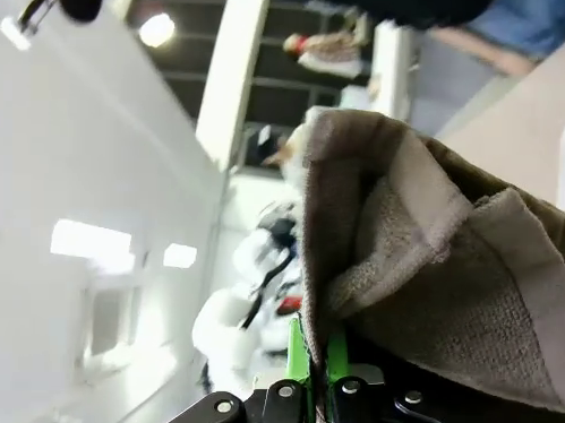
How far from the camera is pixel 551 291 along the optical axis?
103mm

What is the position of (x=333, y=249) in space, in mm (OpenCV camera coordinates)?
(14, 11, 118)

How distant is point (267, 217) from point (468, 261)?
1.127 metres

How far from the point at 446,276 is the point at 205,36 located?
5.849m

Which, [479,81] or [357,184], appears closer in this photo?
[357,184]

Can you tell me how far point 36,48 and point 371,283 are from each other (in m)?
2.325

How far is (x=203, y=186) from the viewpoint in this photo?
484.0 centimetres

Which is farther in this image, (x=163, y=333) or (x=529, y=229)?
(x=163, y=333)

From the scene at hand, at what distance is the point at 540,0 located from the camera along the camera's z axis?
490 millimetres

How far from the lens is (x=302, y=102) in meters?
5.616

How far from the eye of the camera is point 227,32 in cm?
537.3

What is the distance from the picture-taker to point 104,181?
2.717m

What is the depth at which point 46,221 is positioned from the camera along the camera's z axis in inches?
82.62

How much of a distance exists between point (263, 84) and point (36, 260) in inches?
168.28

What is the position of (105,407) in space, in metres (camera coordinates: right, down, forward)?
(-1.372, 1.497, 2.746)

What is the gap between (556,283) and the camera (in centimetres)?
10.2

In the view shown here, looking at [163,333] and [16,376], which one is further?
[163,333]
